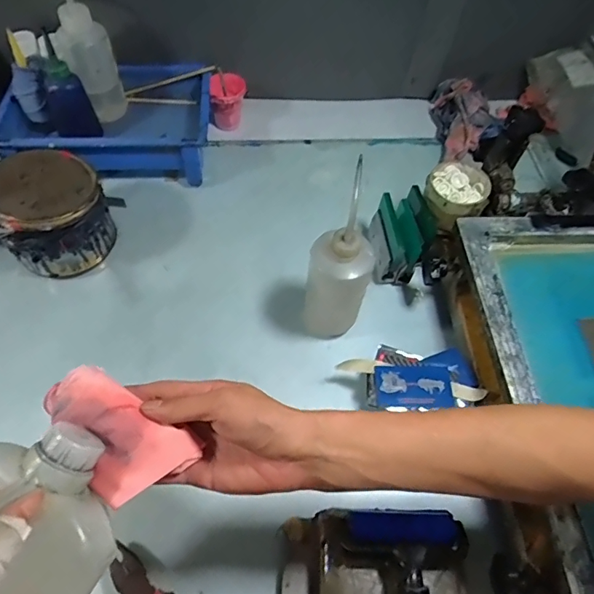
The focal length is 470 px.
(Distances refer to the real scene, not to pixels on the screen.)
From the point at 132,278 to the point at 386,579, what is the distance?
49.2 centimetres

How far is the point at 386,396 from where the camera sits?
0.53 m

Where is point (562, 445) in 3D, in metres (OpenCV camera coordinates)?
(0.190, 0.106, 0.334)

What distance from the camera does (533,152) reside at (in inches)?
33.25

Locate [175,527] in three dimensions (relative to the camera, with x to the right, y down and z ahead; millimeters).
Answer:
(-130, 245, 504)

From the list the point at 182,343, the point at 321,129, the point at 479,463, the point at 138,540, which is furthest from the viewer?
the point at 321,129

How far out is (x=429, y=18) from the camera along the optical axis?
0.79 m

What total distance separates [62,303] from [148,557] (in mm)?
351

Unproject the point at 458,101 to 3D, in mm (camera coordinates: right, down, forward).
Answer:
(291, -353, 835)

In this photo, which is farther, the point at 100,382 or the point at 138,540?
the point at 138,540

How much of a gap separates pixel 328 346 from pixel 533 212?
0.31m

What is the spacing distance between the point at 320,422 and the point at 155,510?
0.26m

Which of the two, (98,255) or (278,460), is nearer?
(278,460)

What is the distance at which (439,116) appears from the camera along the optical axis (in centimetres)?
87.0

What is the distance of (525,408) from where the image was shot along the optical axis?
36.3cm

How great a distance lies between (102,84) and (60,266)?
12.32 inches

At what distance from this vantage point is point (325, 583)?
43.9 cm

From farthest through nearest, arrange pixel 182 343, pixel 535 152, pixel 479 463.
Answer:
1. pixel 535 152
2. pixel 182 343
3. pixel 479 463

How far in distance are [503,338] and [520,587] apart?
230mm

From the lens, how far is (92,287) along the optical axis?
66.6cm

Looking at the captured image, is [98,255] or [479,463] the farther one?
[98,255]

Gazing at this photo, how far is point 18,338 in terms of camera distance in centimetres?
62.5

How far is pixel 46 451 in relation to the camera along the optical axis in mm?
330
